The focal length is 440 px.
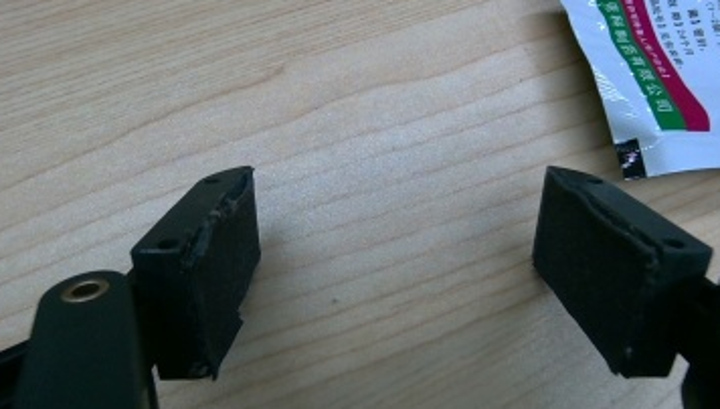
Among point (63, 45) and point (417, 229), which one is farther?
point (63, 45)

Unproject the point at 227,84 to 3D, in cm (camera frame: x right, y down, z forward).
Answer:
(-3.7, -3.4, 12.5)

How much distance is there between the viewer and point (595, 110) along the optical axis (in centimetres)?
12.3

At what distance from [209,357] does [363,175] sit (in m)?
0.060

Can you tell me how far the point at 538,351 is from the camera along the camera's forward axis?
0.099 m

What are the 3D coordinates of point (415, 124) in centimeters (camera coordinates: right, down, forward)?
(1.5, -2.2, 12.0)

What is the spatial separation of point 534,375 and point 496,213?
3.9 centimetres

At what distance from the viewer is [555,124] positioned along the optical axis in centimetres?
12.1

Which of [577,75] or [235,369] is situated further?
[577,75]

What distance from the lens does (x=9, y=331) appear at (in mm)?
100

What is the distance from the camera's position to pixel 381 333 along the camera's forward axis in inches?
3.94

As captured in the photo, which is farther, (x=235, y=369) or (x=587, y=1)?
(x=587, y=1)

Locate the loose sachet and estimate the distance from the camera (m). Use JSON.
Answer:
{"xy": [694, 61], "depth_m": 0.116}

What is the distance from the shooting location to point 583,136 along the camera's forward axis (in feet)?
0.392

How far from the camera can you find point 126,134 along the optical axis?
4.67 inches

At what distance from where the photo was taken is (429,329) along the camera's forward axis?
10.0 centimetres

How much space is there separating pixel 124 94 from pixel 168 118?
16mm

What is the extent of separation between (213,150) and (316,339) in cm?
5.6
